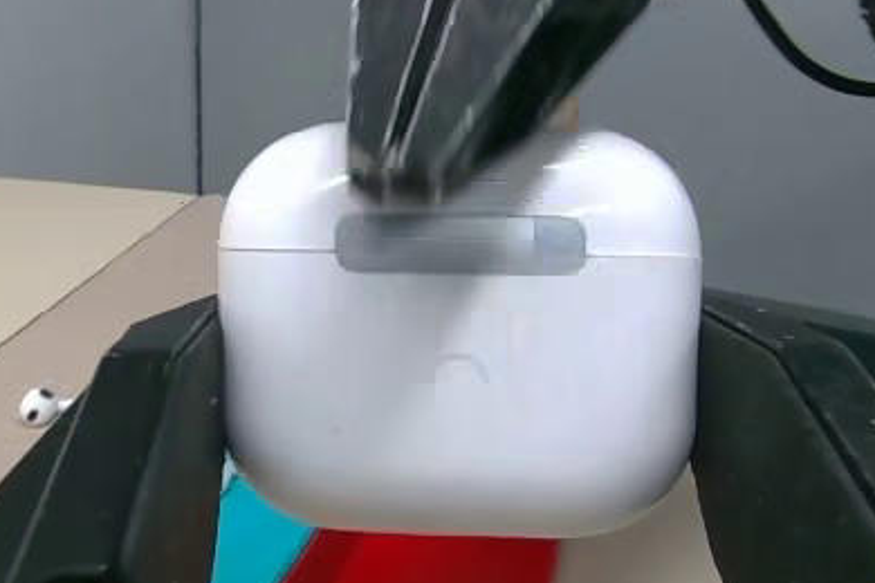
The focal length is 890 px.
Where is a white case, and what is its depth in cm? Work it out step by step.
Location: (470, 364)
Edge pixels: (222, 323), (695, 339)
Size in pixels = sqrt((695 - 222)^2 + (339 - 323)^2) = 473 px
Physical size ≈ 4.8 cm
Distance from the camera = focal length * physical size / size in pixels = 890 * 4.8 / 473 = 9.0 cm
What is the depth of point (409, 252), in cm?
8.7
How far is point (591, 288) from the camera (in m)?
0.087
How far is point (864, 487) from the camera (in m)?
0.063
